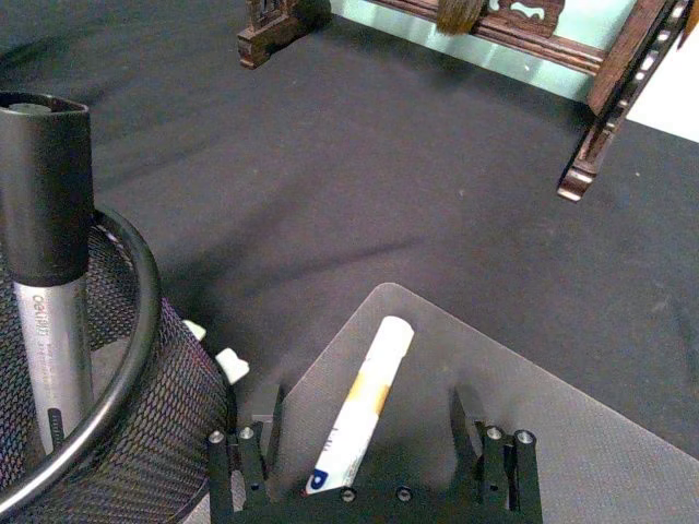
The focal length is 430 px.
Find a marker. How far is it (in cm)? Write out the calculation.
Position in the image: (367, 397)
Edge pixels: (343, 401), (378, 417)
Size in the image = sqrt((378 - 343)**2 + (417 - 401)**2) = 38 px
Real size ~ 1.5 cm
Distance from the camera = focal length * real size / size in the image = 430 * 1.5 / 38 = 17.0 cm
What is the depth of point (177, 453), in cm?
13.4
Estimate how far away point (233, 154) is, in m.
0.27
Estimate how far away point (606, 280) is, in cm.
21.8
